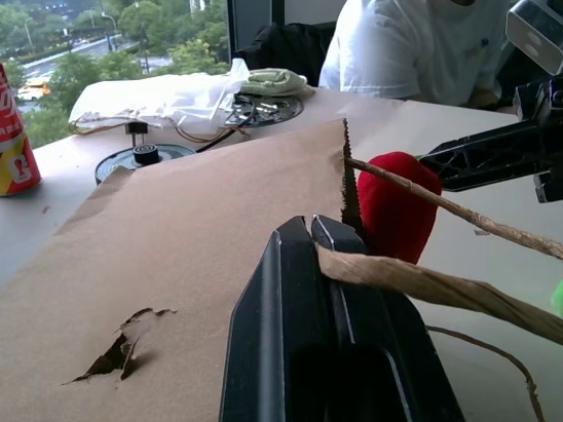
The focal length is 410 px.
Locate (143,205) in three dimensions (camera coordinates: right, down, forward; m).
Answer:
(-0.069, -0.003, 0.201)

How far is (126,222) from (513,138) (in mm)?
184

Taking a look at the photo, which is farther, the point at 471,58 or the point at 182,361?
the point at 471,58

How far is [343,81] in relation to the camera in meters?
0.881

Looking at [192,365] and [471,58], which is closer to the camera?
[192,365]

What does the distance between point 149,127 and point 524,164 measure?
53.3 cm

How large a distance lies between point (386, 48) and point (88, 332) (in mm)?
836

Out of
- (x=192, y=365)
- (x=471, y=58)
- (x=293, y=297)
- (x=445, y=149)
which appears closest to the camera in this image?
(x=293, y=297)

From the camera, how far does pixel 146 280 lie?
0.139 m

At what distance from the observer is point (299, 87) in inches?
30.71

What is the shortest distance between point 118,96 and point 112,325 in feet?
1.920

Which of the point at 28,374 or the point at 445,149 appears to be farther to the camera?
the point at 445,149

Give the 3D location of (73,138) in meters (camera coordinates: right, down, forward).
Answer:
(-0.325, -0.114, 0.623)

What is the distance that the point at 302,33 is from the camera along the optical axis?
104.6cm

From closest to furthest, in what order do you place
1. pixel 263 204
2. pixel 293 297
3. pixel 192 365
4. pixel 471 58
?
pixel 293 297 → pixel 192 365 → pixel 263 204 → pixel 471 58

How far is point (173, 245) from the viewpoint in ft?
0.504

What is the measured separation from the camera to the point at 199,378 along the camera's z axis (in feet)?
0.308

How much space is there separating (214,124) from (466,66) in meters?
0.629

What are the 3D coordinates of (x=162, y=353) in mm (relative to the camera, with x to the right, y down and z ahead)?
(-31, 37, 104)

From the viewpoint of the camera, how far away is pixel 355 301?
0.203 feet

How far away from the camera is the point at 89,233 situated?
0.622ft

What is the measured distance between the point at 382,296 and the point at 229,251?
0.257 ft

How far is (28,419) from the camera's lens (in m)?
0.100
